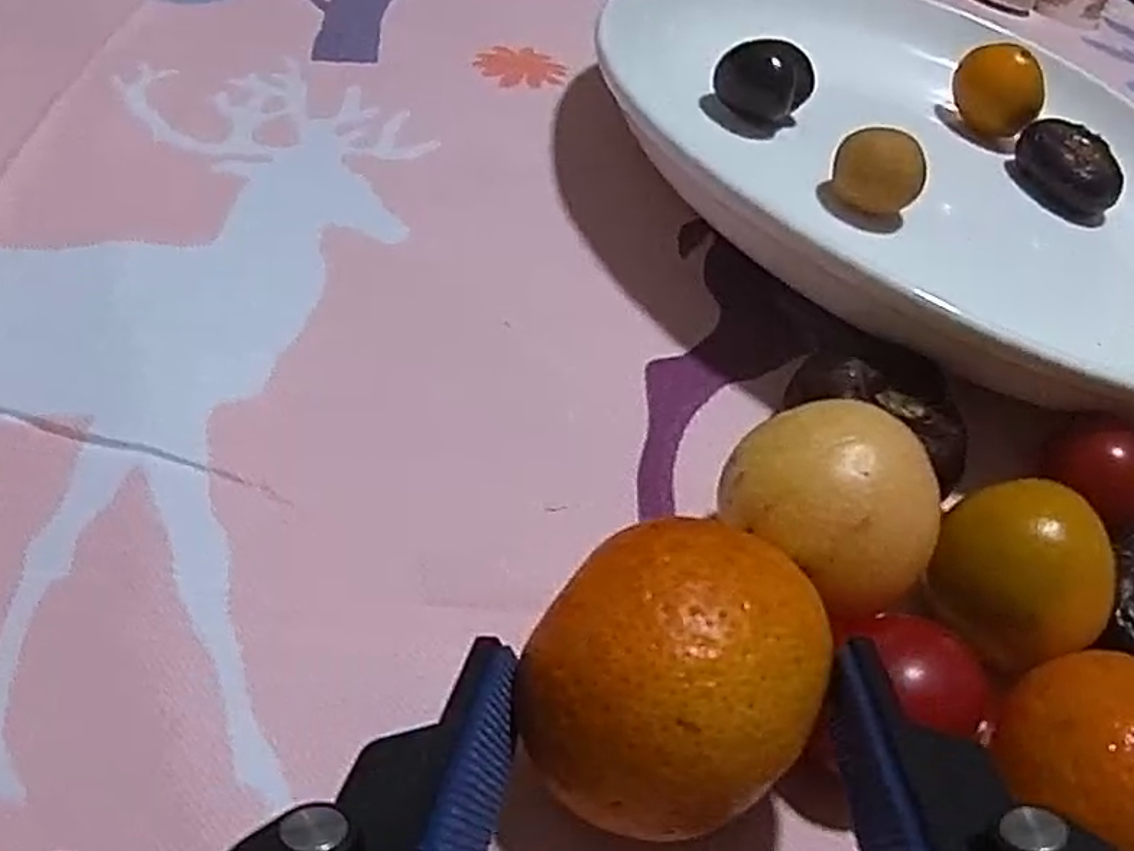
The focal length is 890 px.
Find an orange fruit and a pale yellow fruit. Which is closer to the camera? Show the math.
Orange fruit: at (671, 688), depth ≈ 9.7 cm
Pale yellow fruit: at (831, 478), depth ≈ 14.1 cm
Comparison: 9.7 < 14.1
Closer to the camera: orange fruit
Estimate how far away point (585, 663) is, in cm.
10.1
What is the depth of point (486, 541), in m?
0.160
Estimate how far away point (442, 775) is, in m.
0.086
